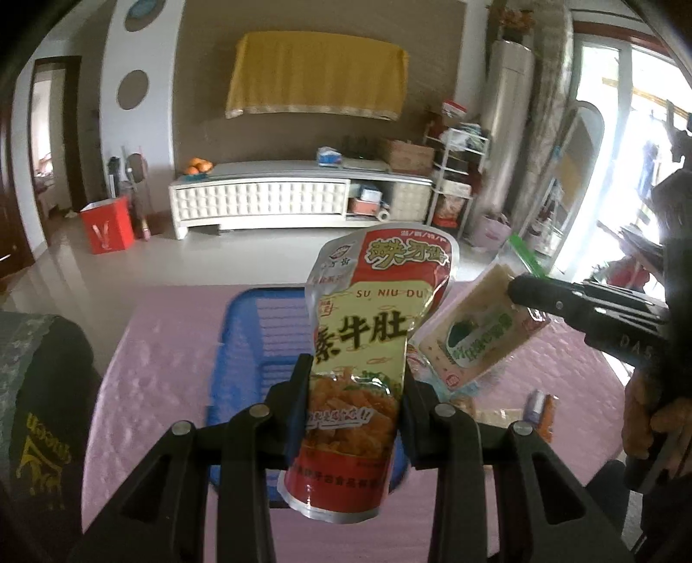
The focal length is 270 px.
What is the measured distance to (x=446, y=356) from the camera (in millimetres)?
184

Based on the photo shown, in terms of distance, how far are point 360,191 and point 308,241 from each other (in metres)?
0.458

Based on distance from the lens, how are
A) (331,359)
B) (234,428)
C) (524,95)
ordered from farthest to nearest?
(524,95) → (331,359) → (234,428)

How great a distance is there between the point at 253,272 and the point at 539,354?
1.225 meters

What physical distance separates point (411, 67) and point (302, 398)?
2.015 m

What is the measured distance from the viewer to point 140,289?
104.8 cm

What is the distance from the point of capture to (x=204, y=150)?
1.415 metres

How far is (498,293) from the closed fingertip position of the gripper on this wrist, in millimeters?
99

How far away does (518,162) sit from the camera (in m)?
1.526

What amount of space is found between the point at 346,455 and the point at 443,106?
1.989m

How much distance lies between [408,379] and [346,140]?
71.47 inches

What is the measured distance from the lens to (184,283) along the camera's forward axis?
1.132 meters

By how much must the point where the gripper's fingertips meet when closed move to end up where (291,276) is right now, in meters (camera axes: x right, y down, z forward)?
(-0.284, -0.099, 1.140)

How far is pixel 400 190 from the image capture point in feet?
5.205

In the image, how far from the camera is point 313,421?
0.085 meters

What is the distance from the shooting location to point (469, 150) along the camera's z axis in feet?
4.668

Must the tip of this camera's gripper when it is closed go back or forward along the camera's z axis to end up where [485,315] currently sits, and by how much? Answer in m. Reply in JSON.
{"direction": "forward", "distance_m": 0.024}

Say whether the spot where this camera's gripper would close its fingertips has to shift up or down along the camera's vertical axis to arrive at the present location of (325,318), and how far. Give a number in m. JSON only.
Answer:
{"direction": "up", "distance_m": 0.024}

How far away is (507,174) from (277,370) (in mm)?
1974

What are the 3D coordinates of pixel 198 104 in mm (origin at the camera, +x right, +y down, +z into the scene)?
(-983, -1210, 1196)

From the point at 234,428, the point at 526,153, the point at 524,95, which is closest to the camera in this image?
the point at 234,428

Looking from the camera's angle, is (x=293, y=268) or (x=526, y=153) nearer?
(x=293, y=268)

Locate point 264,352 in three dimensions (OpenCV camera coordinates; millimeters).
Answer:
(-127, 93, 375)

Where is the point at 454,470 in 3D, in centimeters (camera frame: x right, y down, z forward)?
(2.6, 4.4, 5.0)

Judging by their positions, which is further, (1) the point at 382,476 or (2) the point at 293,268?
(2) the point at 293,268

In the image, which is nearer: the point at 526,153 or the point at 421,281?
the point at 421,281

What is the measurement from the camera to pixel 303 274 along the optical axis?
130.2cm
